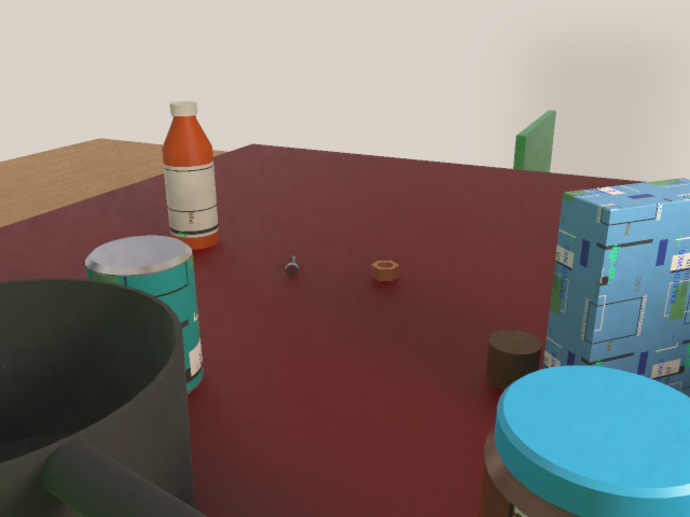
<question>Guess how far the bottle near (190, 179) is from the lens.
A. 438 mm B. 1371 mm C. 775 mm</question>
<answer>C. 775 mm</answer>
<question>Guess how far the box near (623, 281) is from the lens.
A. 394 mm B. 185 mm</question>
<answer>A. 394 mm</answer>
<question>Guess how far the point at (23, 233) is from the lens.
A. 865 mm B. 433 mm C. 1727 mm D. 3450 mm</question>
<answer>A. 865 mm</answer>
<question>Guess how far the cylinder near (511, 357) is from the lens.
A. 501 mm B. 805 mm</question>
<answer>A. 501 mm</answer>
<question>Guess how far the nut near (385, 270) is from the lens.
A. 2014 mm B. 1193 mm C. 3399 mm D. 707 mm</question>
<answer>D. 707 mm</answer>
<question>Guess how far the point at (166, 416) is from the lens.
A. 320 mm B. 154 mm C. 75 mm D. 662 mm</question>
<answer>A. 320 mm</answer>
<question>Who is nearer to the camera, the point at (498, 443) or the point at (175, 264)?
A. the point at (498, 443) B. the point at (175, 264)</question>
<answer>A. the point at (498, 443)</answer>
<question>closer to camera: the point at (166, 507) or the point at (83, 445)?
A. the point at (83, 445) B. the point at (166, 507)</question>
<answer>B. the point at (166, 507)</answer>
